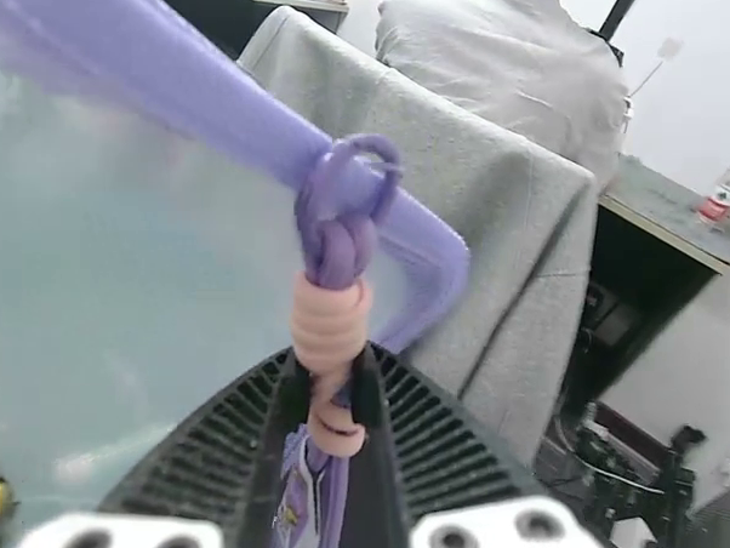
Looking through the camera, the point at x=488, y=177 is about 56.3 cm away.
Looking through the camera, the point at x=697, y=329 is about 168.4 cm away.
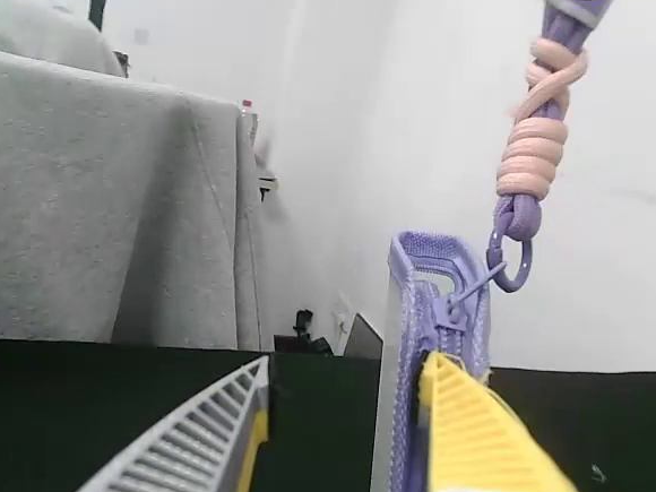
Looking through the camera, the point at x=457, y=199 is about 128.4 cm away.
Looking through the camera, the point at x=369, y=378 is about 49.2 cm away.
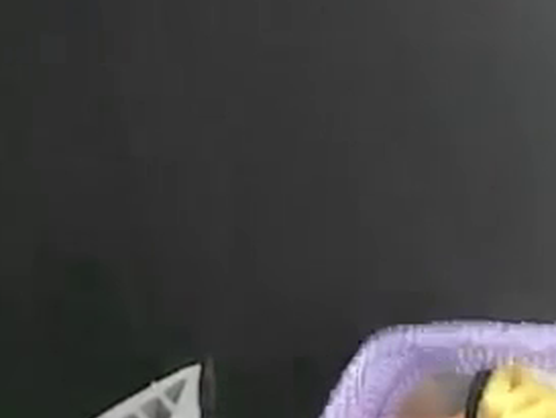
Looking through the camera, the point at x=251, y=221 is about 22.6 cm away.
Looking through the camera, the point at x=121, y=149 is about 20.5 cm away.
